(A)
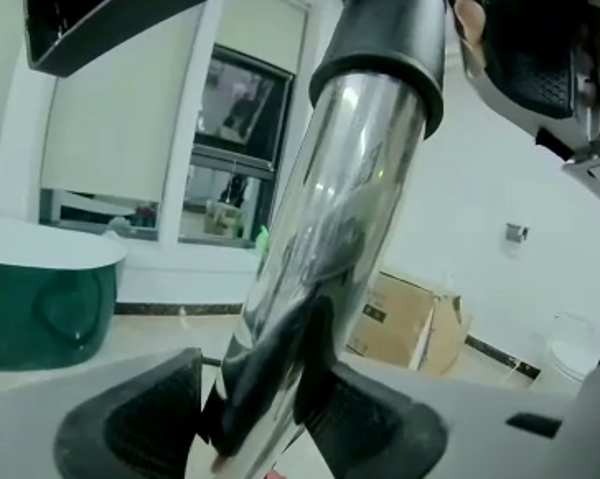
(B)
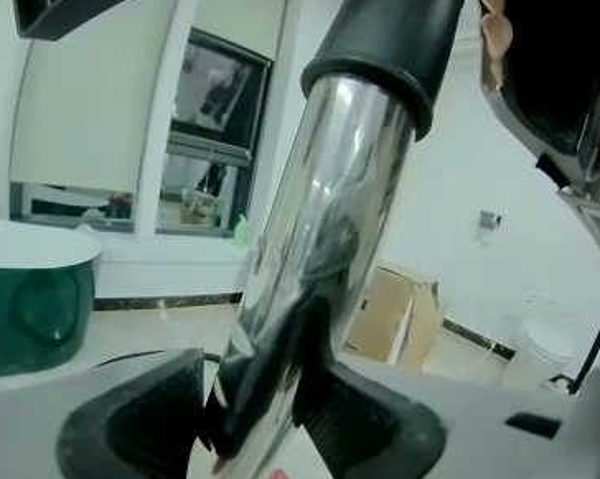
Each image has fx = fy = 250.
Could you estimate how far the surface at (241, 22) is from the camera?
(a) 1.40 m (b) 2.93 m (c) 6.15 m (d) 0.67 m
a

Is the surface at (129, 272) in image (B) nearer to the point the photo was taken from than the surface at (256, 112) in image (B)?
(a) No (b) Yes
b

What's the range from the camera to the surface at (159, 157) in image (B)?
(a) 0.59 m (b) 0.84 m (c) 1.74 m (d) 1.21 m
d

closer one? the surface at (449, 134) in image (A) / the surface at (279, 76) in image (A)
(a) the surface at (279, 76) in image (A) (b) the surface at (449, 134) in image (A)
a

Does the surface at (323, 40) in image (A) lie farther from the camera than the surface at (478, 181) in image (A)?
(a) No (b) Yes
a

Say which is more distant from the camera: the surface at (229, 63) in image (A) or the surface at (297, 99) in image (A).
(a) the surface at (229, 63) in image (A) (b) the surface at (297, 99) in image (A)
b

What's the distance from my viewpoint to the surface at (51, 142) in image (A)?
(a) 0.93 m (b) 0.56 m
a

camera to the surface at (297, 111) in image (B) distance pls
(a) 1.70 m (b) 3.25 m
a

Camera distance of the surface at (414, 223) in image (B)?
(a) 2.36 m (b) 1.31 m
a

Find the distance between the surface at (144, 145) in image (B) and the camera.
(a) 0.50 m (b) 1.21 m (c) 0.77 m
b

